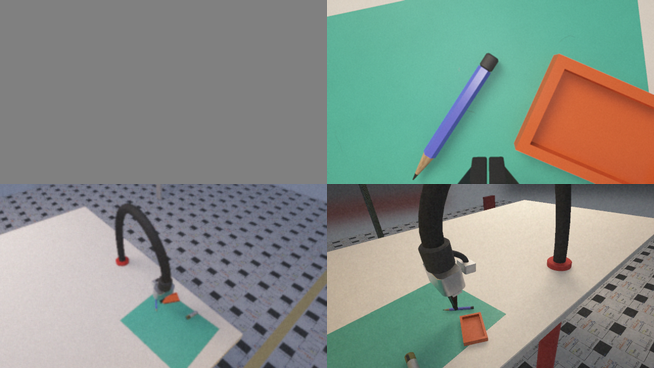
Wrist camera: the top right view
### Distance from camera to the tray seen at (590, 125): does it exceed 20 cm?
no

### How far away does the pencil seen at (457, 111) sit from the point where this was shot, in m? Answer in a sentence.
The camera sees the pencil seen at (457, 111) at a depth of 0.125 m.

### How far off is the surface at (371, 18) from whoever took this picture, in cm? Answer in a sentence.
The surface at (371, 18) sits 12.9 cm from the camera.

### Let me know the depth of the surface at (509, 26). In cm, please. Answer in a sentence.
From the lens, the surface at (509, 26) is about 12.7 cm away.

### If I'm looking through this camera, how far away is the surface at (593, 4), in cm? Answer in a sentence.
From where the picture was taken, the surface at (593, 4) is about 12.5 cm away.

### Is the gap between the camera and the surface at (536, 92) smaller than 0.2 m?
yes

